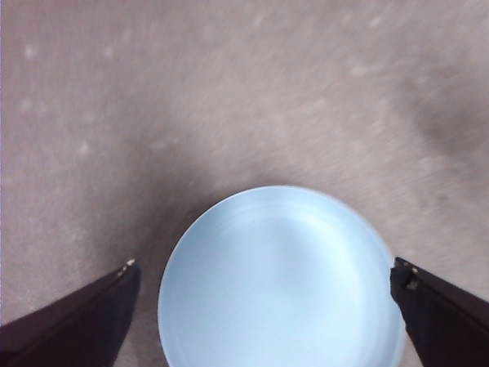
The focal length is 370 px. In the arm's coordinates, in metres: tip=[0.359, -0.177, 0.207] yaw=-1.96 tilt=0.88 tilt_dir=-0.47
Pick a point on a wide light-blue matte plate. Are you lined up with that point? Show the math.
Wide light-blue matte plate: at (276, 304)
Going straight down, the gripper lands at: (244, 348)
Offset right in the image ≈ 0.026 m
Offset up in the image ≈ 0.034 m
Image right, in the arm's axes = (cos(yaw), sin(yaw)) = (cos(-1.96), sin(-1.96)) = (-0.379, -0.925)
Image up, in the arm's axes = (-sin(yaw), cos(yaw)) = (0.925, -0.379)
Move = offset right × image right + offset up × image up = 0.026 × (-0.379, -0.925) + 0.034 × (0.925, -0.379) = (0.022, -0.037) m
Goal = tip + move = (0.359, -0.177) + (0.022, -0.037) = (0.381, -0.214) m
Distance to move = √(0.022² + (-0.037)²) = 0.043 m
Lined up (within 0.02 m)? 0.043 ≥ 0.02, so no
